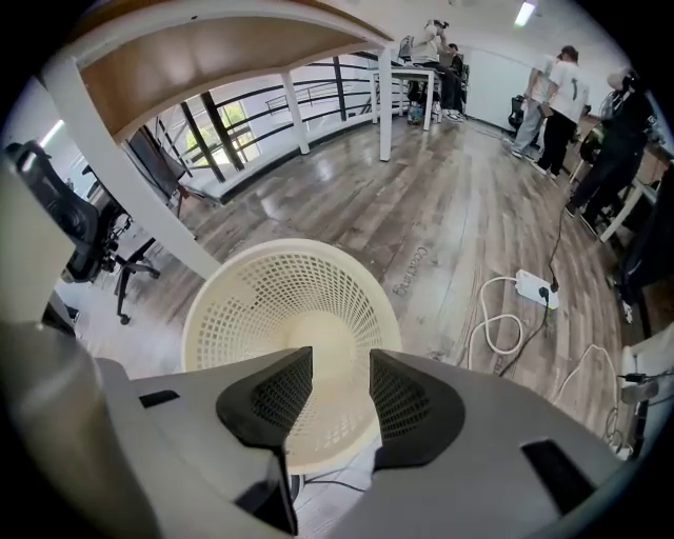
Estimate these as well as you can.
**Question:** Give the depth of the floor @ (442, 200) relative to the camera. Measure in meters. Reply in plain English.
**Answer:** It's roughly 0.629 meters from the lens.

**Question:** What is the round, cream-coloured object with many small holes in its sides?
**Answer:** A plastic basket

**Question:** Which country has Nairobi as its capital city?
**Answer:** Nairobi is the capital of Kenya.

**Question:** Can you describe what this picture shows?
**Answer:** A gripper's two black-tipped jaws hover over a cream plastic basket on a wood-look floor, with a white table, office chair, cables and several people around the room.

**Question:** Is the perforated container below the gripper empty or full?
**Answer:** Empty

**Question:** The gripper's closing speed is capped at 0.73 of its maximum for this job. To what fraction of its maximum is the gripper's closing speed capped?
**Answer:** 0.73

